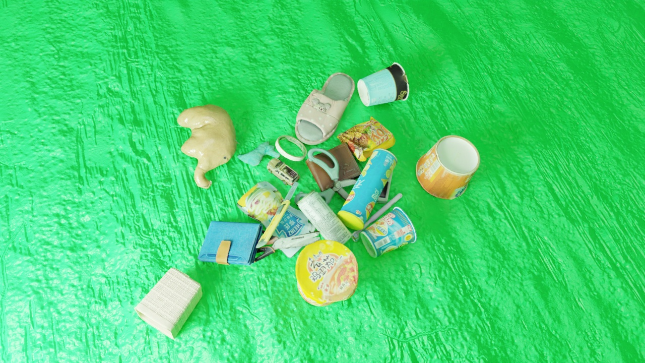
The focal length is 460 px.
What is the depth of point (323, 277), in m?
0.975
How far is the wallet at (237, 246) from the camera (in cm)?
105.1
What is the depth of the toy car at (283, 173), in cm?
118.3
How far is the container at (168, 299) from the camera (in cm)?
97.0
